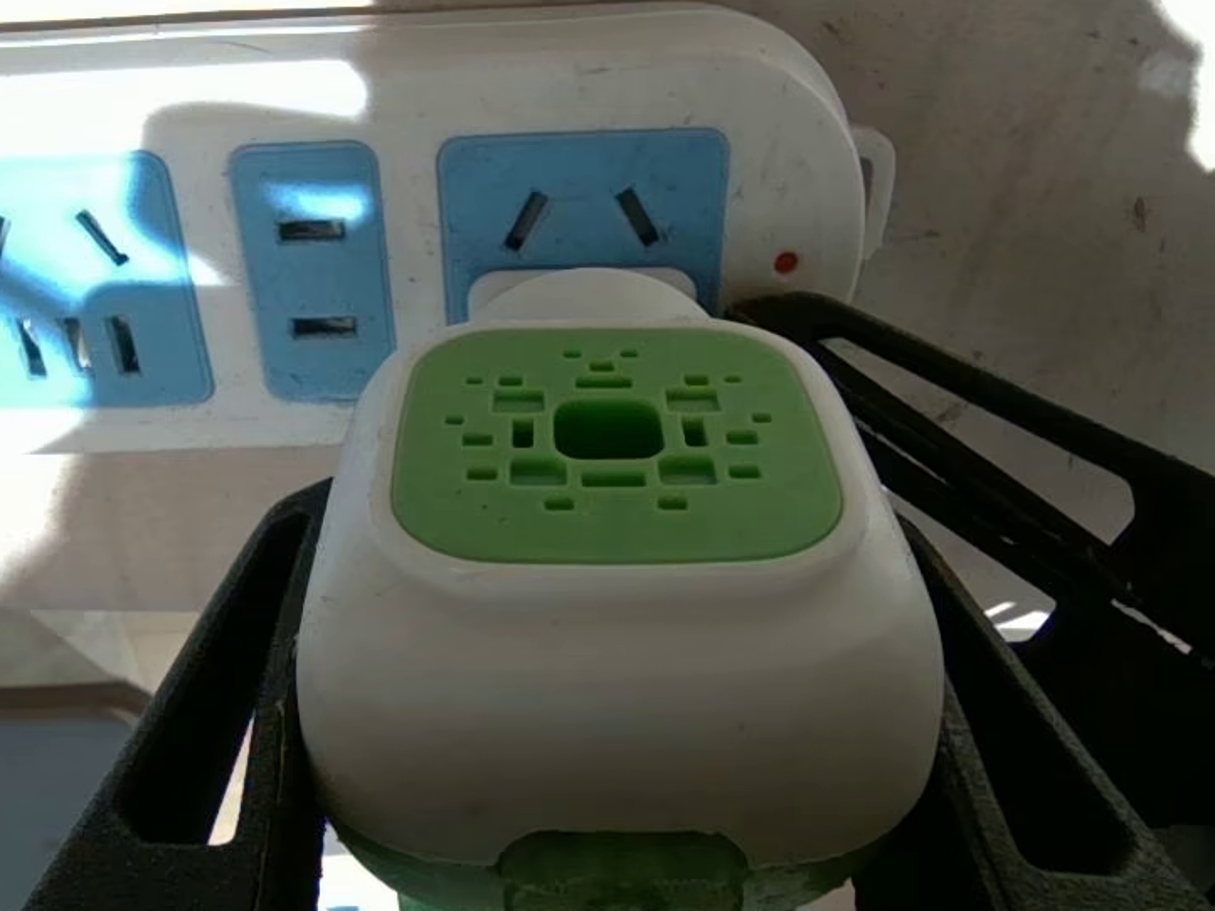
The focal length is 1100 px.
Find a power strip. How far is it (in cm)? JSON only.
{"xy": [64, 241], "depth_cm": 14.2}
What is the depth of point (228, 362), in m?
0.151
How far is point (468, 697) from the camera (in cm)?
7.8
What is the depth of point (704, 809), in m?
0.079
